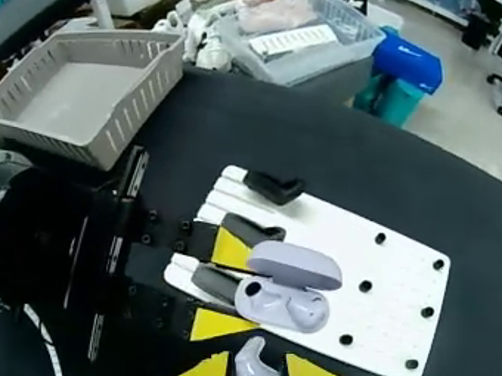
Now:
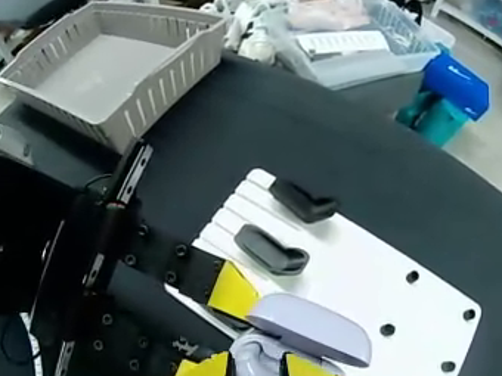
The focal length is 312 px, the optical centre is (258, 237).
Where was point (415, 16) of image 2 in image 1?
[360, 5]
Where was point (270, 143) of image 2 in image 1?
[239, 142]
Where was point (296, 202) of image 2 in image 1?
[267, 189]
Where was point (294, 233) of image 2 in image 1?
[269, 216]
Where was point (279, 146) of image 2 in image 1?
[247, 143]
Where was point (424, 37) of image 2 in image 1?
[370, 24]
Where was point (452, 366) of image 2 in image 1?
[431, 311]
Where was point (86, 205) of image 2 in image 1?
[104, 203]
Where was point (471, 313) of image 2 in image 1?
[440, 263]
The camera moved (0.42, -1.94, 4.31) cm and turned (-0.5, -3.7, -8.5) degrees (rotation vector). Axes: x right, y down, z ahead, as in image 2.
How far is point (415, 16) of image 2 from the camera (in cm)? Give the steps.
Same point in image 1: (360, 5)
Lens distortion: too large to triangulate
Depth by eye ~ 84.1 cm
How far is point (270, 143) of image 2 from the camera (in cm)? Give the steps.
Same point in image 1: (239, 142)
Lens distortion: small
With the camera's turn undone = (239, 142) rotated by (0.5, 3.7, 8.5) degrees = (274, 139)
Shift in x = 274 - 270 = 4 px, too small to triangulate
Depth by eye ~ 35.7 cm
